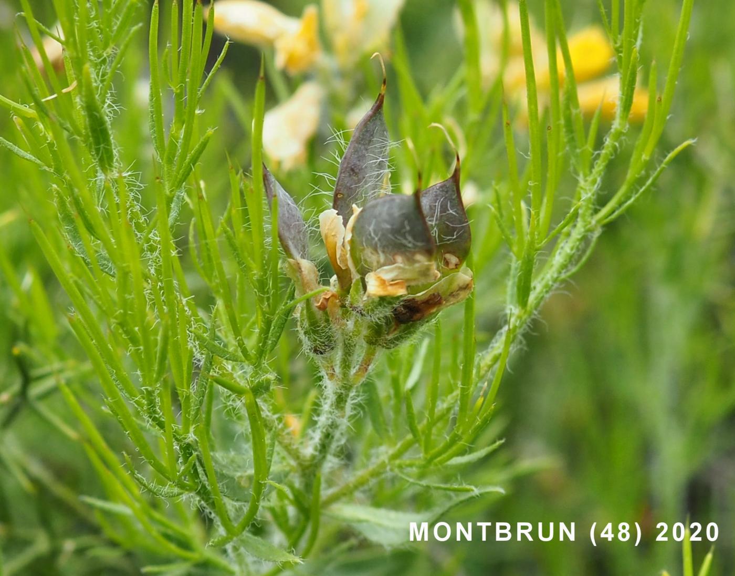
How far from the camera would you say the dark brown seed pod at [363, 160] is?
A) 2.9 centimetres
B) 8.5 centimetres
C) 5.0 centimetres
B) 8.5 centimetres
